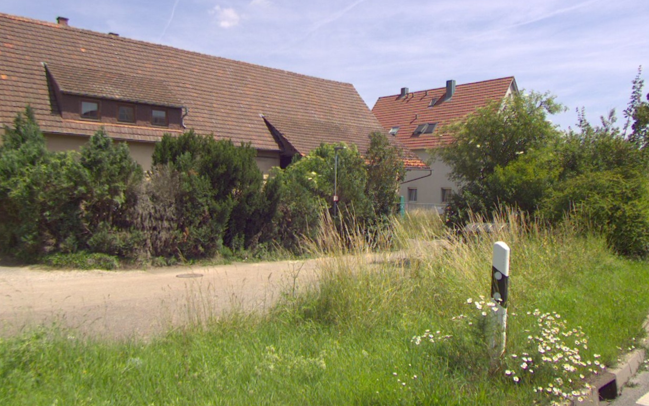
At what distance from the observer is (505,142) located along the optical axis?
18.8 metres

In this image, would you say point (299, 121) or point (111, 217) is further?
point (299, 121)

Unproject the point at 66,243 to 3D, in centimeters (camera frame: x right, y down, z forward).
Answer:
(-743, 112, 1454)

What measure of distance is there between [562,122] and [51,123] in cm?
1973

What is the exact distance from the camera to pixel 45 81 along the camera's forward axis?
2294 centimetres

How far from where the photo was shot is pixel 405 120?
163 feet

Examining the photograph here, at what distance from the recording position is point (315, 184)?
2001 cm

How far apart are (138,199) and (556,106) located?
13134mm

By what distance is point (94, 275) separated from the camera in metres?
14.0

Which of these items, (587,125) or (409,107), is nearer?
(587,125)

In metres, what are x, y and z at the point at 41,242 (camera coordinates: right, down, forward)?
(-8.46, 1.14, 15.07)

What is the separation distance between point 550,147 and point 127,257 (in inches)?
517

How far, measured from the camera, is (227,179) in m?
17.6

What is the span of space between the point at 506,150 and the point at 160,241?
11.6 metres

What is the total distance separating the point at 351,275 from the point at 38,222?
44.6 ft

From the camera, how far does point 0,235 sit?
1621cm

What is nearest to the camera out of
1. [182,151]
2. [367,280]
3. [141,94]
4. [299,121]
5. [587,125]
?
[367,280]

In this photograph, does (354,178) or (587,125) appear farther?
(354,178)

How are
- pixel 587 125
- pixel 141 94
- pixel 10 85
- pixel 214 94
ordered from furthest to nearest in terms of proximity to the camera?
pixel 214 94 → pixel 141 94 → pixel 10 85 → pixel 587 125

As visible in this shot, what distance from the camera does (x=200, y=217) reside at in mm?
16628

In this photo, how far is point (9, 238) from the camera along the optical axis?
16.1m

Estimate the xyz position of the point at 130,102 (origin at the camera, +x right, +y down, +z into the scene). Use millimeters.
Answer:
(-9133, -4512, 23947)

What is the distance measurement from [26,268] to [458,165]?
13665 mm
